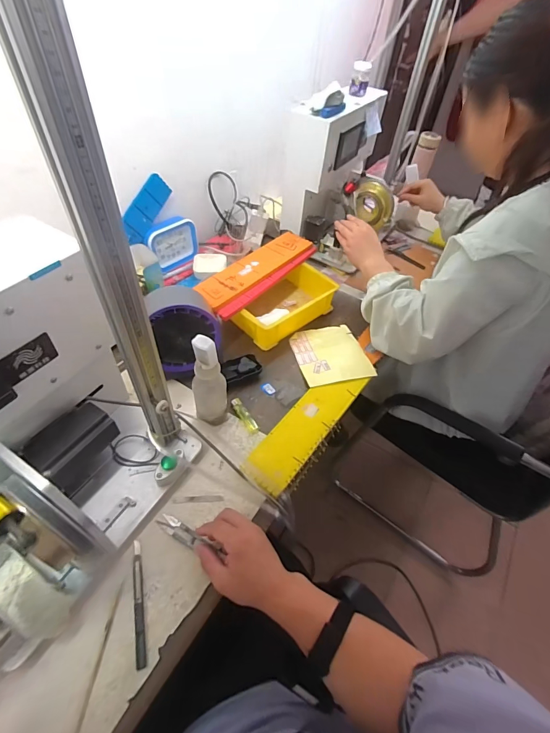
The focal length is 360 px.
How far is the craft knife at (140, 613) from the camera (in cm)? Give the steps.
Edges: (137, 541), (141, 670)
Physical span across the view ≈ 17.1 cm
Span in pixels = sqrt((141 - 137)^2 + (670 - 541)^2) = 129 px
Depth = focal length * physical span / span in pixels = 360 * 17.1 / 129 = 47.7 cm
